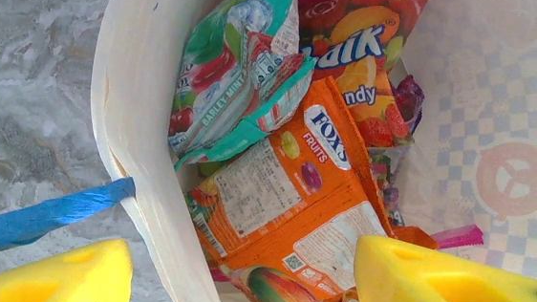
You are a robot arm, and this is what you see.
1. Toward which side edge of the image should the orange fruit-candy packet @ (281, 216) be moved to line up with the gripper?
left
2. Would the gripper fingertips overshoot the orange fruit-candy packet given a forward move of 82 mm? Answer yes or no.
No.
